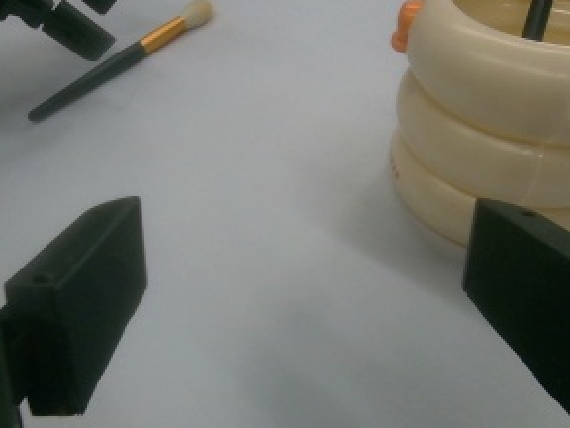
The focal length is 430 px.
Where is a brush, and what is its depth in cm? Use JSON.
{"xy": [196, 14], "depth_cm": 36.9}
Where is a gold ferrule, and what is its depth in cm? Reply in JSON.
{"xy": [161, 36], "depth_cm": 35.2}
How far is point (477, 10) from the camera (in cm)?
19.5
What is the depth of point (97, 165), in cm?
26.6
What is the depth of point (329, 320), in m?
0.185
